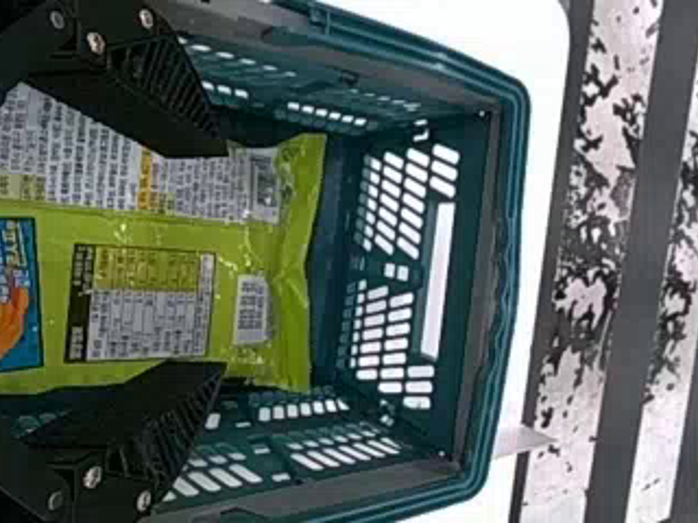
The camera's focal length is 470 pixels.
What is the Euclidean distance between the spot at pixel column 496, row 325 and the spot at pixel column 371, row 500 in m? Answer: approximately 0.10 m
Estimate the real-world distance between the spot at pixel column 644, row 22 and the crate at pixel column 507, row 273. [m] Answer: approximately 2.01 m
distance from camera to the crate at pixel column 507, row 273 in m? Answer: approximately 0.23 m
